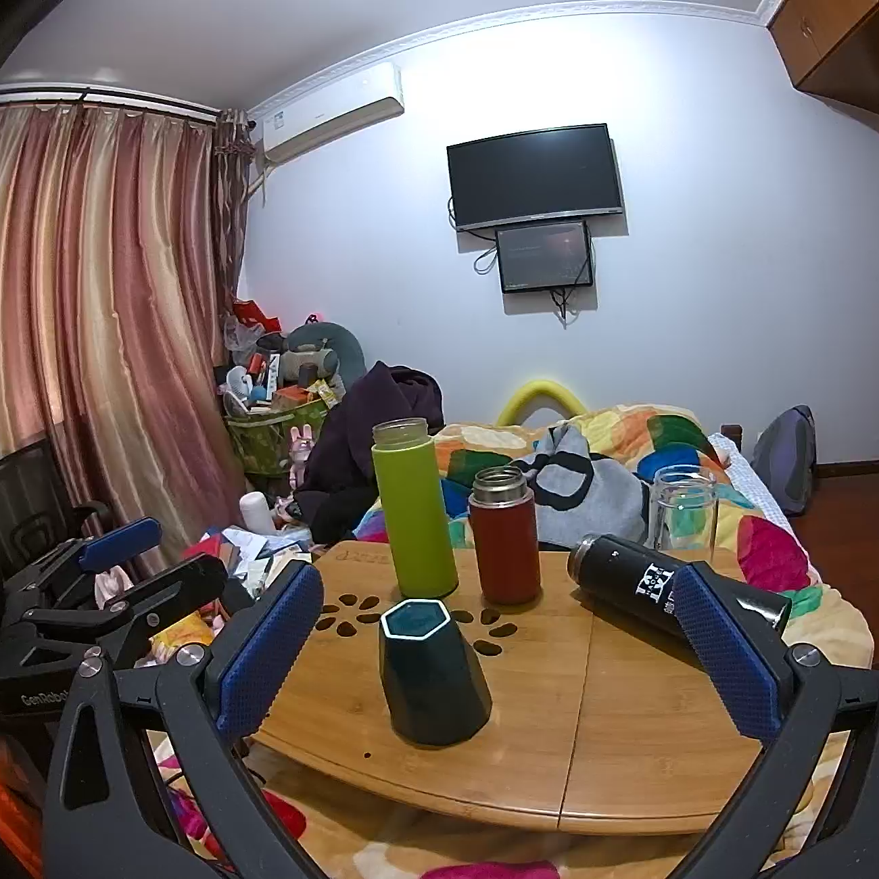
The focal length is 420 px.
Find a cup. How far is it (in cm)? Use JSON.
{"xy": [685, 489], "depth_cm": 34.8}
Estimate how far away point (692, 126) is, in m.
1.317
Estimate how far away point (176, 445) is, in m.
1.534
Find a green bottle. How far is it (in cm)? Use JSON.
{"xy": [404, 456], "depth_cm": 37.5}
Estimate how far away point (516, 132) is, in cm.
146.6
